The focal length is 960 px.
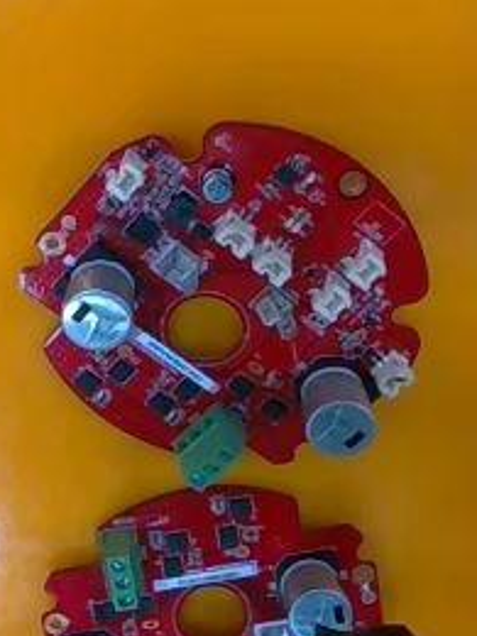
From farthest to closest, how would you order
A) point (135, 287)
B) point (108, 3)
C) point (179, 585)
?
1. point (179, 585)
2. point (135, 287)
3. point (108, 3)

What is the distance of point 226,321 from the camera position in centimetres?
23.9

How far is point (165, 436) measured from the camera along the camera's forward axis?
252 millimetres

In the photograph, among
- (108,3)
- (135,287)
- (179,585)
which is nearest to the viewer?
(108,3)

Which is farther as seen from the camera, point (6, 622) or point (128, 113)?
point (6, 622)

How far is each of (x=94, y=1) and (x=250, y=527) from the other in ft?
0.471

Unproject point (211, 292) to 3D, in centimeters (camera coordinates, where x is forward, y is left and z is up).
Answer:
(23.0, 0.7, 0.6)

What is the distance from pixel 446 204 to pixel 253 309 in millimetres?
54

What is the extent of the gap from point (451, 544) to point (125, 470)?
0.094 metres

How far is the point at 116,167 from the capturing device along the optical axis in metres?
0.209

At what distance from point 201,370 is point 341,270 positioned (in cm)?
4.4

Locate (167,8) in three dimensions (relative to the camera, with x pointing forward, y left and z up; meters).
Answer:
(0.208, 0.015, 0.069)

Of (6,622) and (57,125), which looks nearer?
(57,125)

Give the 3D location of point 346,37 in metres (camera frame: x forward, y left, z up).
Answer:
(0.218, -0.024, 0.064)

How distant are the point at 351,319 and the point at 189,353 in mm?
40

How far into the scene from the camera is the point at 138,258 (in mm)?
224

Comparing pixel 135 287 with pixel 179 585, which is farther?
pixel 179 585

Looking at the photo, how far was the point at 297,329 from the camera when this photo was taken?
236 mm

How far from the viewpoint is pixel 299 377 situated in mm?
242

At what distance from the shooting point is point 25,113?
213 millimetres

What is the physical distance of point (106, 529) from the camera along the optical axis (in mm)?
261

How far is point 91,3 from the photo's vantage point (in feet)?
0.671

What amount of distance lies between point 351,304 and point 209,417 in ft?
0.157
